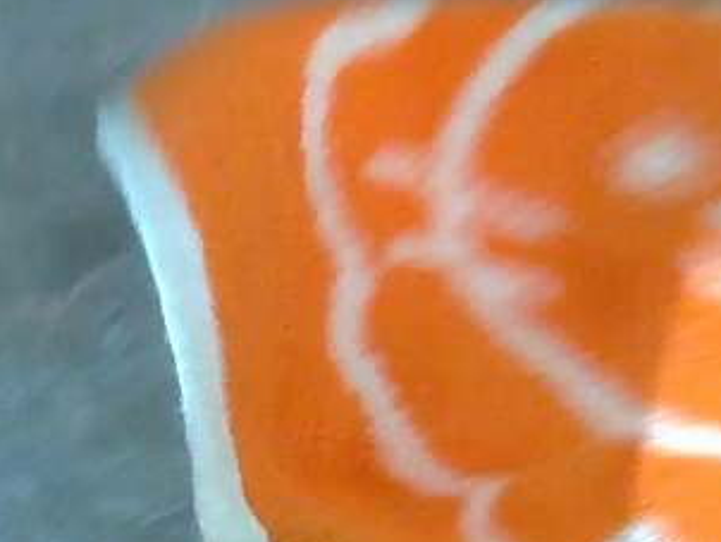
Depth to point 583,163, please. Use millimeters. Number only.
194
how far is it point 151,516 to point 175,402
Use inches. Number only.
0.9
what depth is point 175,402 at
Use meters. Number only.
0.181
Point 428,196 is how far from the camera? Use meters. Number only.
0.188
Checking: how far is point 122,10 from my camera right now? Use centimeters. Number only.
17.6
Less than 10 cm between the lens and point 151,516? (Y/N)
N
